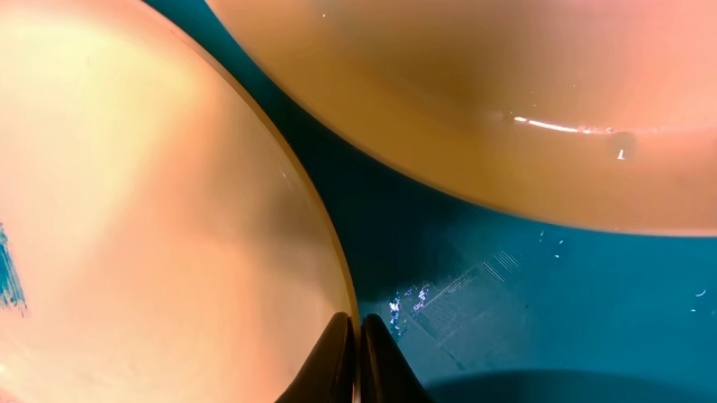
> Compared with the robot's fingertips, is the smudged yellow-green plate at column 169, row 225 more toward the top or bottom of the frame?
top
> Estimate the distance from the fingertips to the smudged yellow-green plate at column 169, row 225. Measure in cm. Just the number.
6.2
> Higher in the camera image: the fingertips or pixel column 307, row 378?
the fingertips
